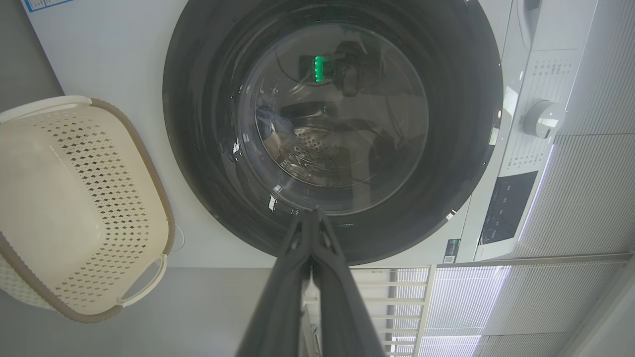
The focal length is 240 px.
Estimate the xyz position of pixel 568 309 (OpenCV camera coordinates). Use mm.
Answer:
(909, 430, 841)

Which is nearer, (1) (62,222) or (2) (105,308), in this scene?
(2) (105,308)

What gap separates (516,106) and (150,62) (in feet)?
1.84

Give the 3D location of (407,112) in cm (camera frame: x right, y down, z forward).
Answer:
(13.1, -12.0, 36.2)

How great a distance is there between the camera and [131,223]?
47.7 centimetres

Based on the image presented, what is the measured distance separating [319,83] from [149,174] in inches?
13.82

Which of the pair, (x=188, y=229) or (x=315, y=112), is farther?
(x=188, y=229)

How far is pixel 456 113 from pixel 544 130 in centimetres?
16.1

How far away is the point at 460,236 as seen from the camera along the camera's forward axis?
1.553 ft

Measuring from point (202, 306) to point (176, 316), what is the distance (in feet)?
0.42

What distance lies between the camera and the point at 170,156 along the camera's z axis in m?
0.43

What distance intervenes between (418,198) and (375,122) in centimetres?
14.4

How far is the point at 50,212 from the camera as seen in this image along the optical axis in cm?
38.7

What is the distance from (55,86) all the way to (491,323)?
1.44 m

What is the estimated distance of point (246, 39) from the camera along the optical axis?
32.1 cm

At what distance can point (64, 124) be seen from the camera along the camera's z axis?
37.4 centimetres

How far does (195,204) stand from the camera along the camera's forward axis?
0.48m

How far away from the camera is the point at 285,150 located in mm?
413

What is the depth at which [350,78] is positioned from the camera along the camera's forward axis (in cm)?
35.2

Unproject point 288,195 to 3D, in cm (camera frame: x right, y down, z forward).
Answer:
(-5.7, 0.7, 44.0)
